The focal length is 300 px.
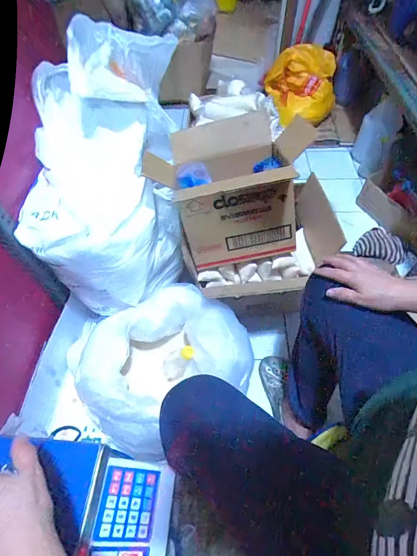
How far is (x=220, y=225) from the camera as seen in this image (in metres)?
0.695

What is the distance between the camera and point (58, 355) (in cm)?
84.4

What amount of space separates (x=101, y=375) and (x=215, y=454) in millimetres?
364

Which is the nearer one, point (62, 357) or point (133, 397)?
point (133, 397)

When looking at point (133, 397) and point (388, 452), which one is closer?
point (388, 452)

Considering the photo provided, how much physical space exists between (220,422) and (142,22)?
1760 millimetres

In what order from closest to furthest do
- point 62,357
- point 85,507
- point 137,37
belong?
point 85,507 < point 137,37 < point 62,357

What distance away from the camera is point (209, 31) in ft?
5.069

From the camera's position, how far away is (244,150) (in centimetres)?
77.9

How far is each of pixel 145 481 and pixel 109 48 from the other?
0.847 metres

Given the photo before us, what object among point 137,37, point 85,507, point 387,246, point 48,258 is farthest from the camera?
point 387,246

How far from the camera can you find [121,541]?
37.6 cm

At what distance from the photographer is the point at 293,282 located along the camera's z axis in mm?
811

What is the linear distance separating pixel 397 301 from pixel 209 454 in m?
0.354

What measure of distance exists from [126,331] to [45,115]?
540mm

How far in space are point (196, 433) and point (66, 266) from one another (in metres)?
0.445

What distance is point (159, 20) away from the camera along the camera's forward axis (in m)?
1.427

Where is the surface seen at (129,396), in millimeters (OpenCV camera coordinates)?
(-165, 247, 636)

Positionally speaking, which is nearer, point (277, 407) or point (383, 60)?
point (277, 407)

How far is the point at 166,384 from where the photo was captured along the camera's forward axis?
0.865 metres

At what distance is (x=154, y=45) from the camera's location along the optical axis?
783mm

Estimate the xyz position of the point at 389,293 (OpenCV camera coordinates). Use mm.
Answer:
(277, 24, 465)

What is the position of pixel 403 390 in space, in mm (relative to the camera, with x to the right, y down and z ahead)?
(253, 146, 396)
